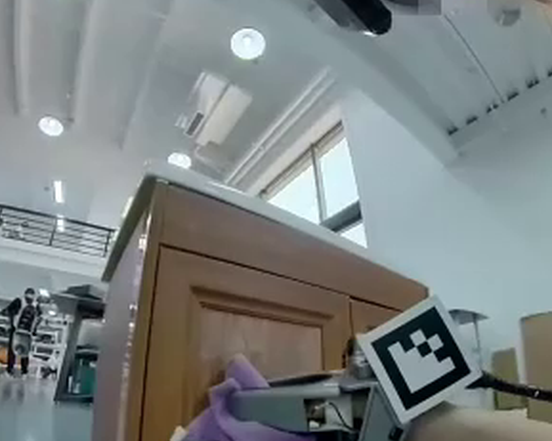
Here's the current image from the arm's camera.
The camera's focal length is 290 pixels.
Prompt: For this image, determine the depth of the spot at (69,396). No need to be exact.
Response: 1.5 m.

Prompt: camera to the spot at (121,228) longer than camera to the spot at (88,199)?
Response: No.

Prompt: The spot at (266,436) or the spot at (125,117), which one's closer?
Response: The spot at (266,436).

Prompt: Need depth of the spot at (67,153) from the camera. No need to be exact.
Response: 6.3 m.

Prompt: Please tell me the depth of the spot at (20,182) as seen from the camera. No need to be exact.
Response: 5.9 m.

Prompt: Distance of the spot at (266,436) relative to the spot at (121,228)? No need to be exact.
Response: 0.3 m.

